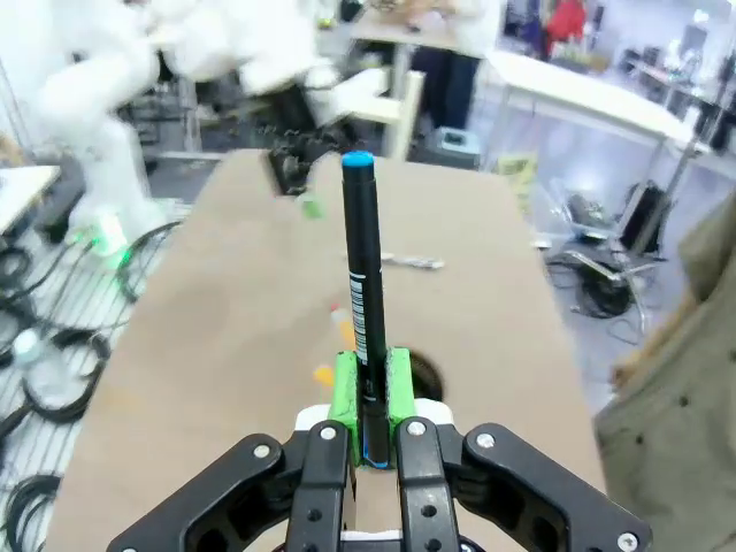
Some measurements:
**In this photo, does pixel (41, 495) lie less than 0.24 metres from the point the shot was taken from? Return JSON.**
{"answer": false}

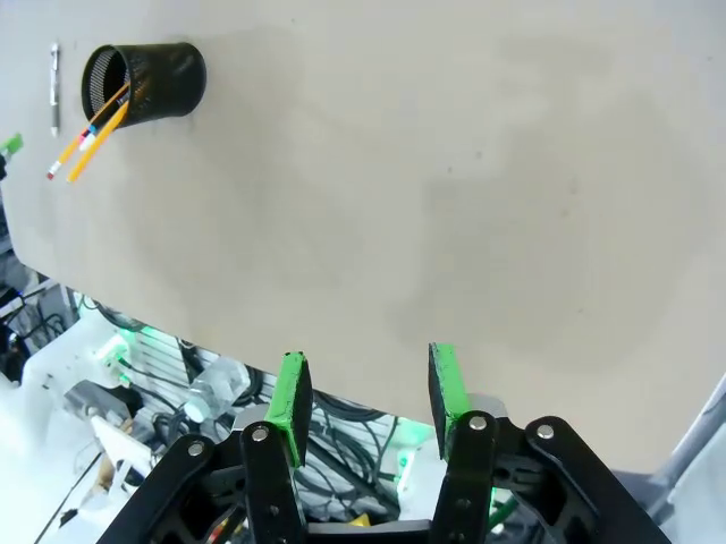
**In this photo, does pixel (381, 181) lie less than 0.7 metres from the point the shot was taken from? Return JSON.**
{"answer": true}

